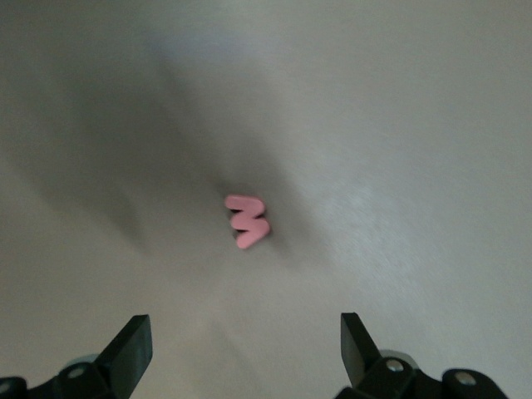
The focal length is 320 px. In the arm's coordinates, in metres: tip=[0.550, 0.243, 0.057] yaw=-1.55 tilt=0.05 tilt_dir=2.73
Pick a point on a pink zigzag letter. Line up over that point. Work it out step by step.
Pink zigzag letter: at (252, 207)
Going straight down, the gripper lands at: (253, 271)
Error right in the image ≈ 0.001 m
Error up in the image ≈ 0.047 m
Image right, in the arm's axes = (cos(yaw), sin(yaw)) = (cos(-1.55), sin(-1.55)) = (0.021, -1.000)
Image up, in the arm's axes = (-sin(yaw), cos(yaw)) = (1.000, 0.021)
Move = error right × image right + error up × image up = 0.001 × (0.021, -1.000) + 0.047 × (1.000, 0.021) = (0.047, 0.000) m
Goal = tip + move = (0.550, 0.243) + (0.047, 0.000) = (0.597, 0.243) m
Distance to move = √(0.047² + 0.000²) = 0.047 m
Already lined up (within 0.02 m)? 0.047 ≥ 0.02, so no
